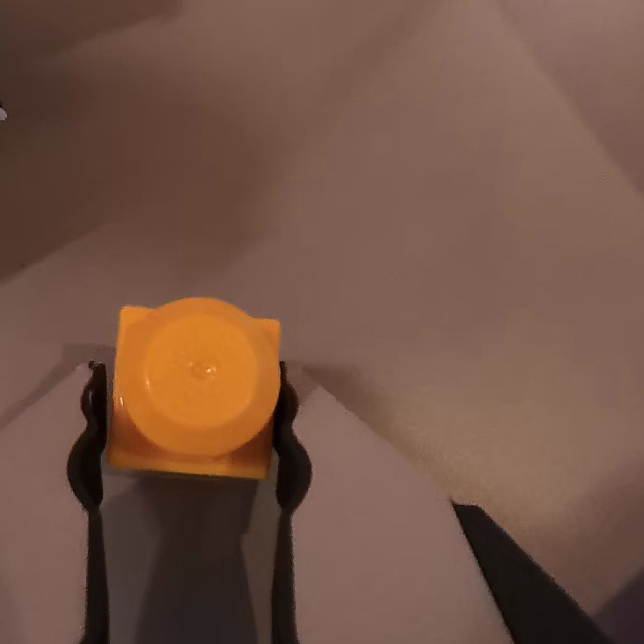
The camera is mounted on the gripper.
the surface at 37,172 / the surface at 170,371 distance: 4 inches.
the surface at 172,455 / the surface at 628,315 distance: 5 inches.
the surface at 188,37 / the surface at 91,301 distance: 3 inches.
nearer of the surface at 170,371 and the surface at 91,301: The surface at 170,371.
the surface at 172,455 observed depth: 4 inches.
the surface at 624,202 depth: 8 inches.
the surface at 628,315 range from camera: 8 inches.
